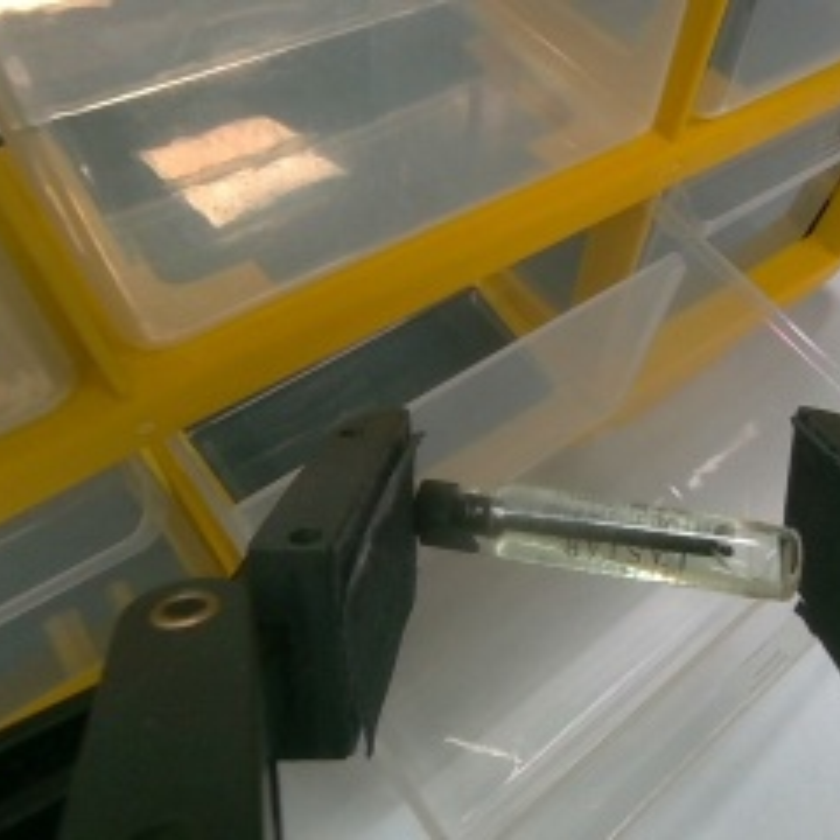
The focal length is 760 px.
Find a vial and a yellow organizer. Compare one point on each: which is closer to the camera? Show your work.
Vial: at (526, 523), depth ≈ 9.0 cm
Yellow organizer: at (537, 173), depth ≈ 15.3 cm
Compare the depths: 9.0 < 15.3
Answer: vial
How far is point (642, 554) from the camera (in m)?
0.087
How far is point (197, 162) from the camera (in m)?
0.110
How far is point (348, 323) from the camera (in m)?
0.139
